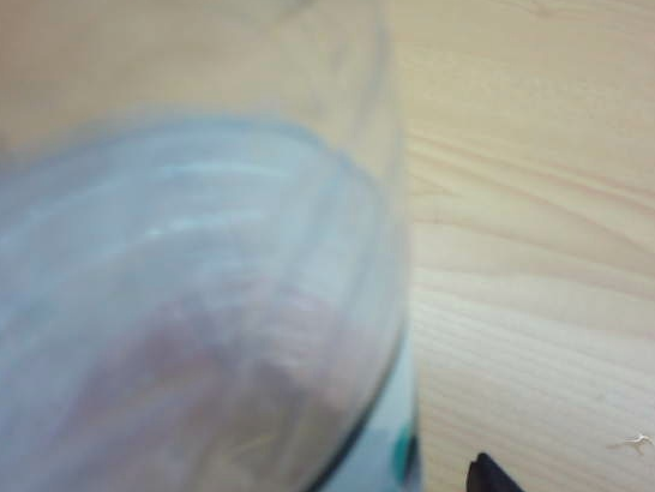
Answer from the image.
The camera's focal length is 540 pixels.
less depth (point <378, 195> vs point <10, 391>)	Point <10, 391>.
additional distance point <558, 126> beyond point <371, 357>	2 inches.
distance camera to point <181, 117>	11 inches.
